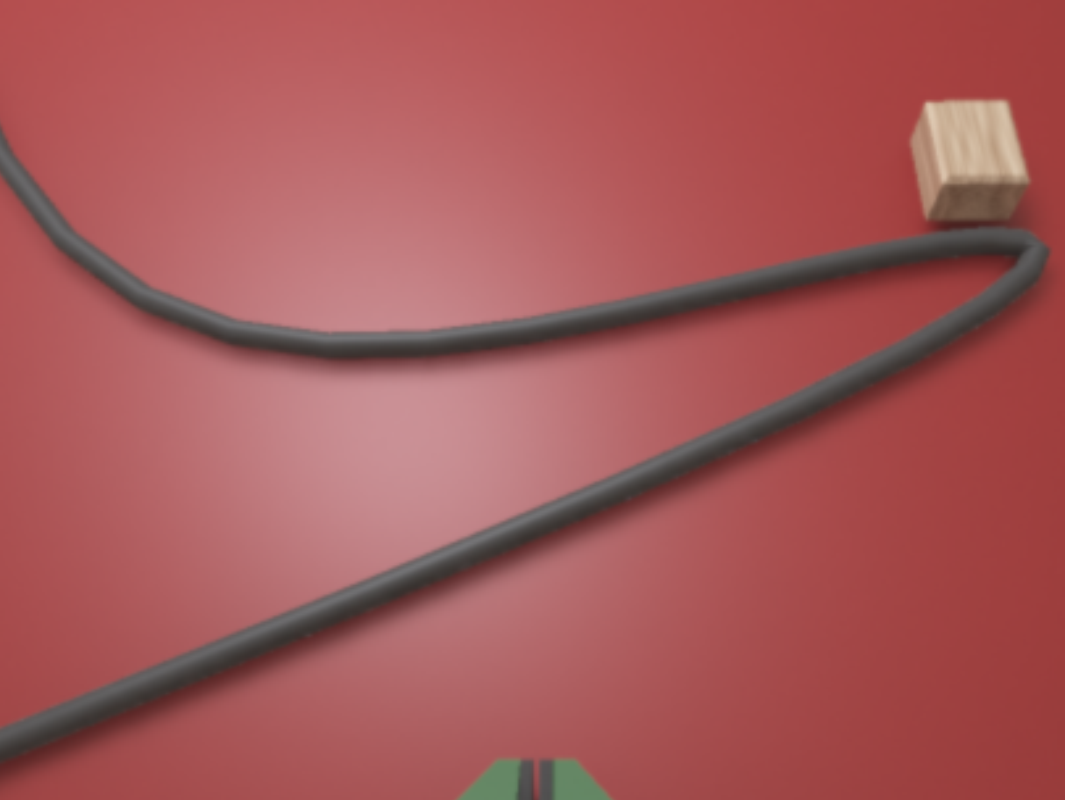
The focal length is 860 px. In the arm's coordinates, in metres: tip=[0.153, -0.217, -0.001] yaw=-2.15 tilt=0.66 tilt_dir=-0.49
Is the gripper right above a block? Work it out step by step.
Block: at (969, 161)
Spot straight below the gripper: (538, 789)
Error right in the image ≈ 0.099 m
Error up in the image ≈ 0.140 m
Image right, in the arm's axes = (cos(yaw), sin(yaw)) = (cos(-2.15), sin(-2.15)) = (-0.547, -0.837)
Image up, in the arm's axes = (-sin(yaw), cos(yaw)) = (0.837, -0.547)
Move = error right × image right + error up × image up = 0.099 × (-0.547, -0.837) + 0.140 × (0.837, -0.547) = (0.063, -0.159) m
New position = tip + move = (0.153, -0.217) + (0.063, -0.159) = (0.216, -0.376) m
Length of the move = √(0.063² + (-0.159)²) = 0.171 m
Lined up (within 0.02 m)? 0.171 ≥ 0.02, so no
